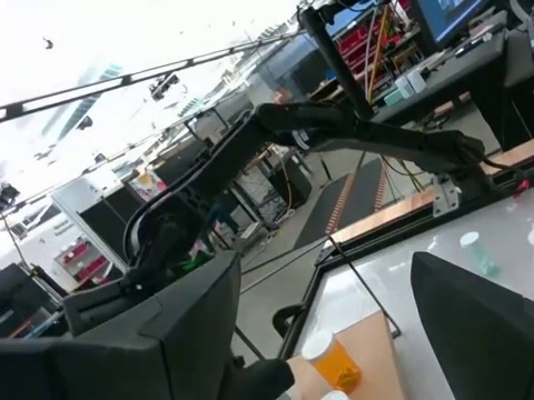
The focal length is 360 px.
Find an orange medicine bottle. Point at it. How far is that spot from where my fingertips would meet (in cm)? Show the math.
Where the fingertips would meet: at (328, 266), depth ≈ 11.0 cm
Orange medicine bottle: at (325, 353), depth ≈ 41.0 cm
Forward = object depth - fingertip depth = 41.0 - 11.0 = 30.0 cm
Right of the fingertips ≈ 2.5 cm
Down from the fingertips ≈ 15.3 cm
Straight-line distance = √(forward² + right² + down²) = √(30.0² + 2.5² + 15.3²) = 33.8 cm
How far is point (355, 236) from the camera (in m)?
0.837
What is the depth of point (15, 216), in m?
3.882
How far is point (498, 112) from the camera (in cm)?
97.4
